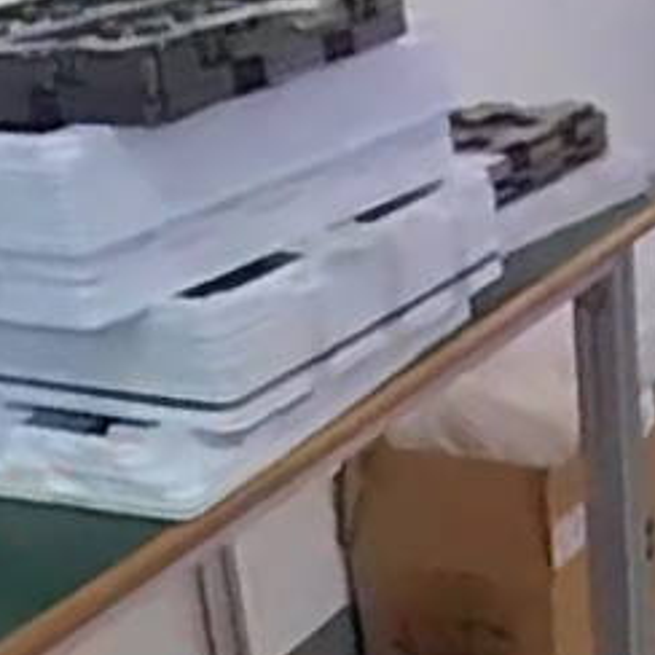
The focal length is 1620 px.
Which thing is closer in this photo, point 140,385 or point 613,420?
point 140,385

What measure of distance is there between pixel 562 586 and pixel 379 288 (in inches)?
35.66

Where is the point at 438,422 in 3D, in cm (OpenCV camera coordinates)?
(13.0, 11.1, 189.2)

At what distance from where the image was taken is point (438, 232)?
3.100 ft

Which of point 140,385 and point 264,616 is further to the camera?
point 264,616

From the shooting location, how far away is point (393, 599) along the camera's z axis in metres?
2.00

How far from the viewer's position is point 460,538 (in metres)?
1.90

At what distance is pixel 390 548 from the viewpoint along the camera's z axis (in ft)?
6.44

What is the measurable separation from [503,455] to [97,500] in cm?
110.1

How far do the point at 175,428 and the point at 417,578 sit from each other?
1.17 m

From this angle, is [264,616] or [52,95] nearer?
[52,95]

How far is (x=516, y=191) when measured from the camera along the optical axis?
119.1 cm

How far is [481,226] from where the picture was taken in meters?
0.99

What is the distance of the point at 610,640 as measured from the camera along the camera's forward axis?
1.58 m

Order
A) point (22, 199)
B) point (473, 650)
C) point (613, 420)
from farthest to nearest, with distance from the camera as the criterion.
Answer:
point (473, 650), point (613, 420), point (22, 199)

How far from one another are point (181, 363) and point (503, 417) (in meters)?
1.06

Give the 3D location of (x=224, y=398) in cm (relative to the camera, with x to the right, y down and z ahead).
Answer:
(-5.2, 3.6, 82.0)

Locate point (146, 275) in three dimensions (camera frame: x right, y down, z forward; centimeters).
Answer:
(-9.5, -2.7, 87.1)

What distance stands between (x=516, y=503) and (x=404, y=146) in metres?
0.93

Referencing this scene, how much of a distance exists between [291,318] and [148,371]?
3.21 inches

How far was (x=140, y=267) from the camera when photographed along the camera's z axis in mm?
871

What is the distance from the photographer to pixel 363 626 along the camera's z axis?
6.742 ft

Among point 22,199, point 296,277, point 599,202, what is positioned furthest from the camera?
point 599,202
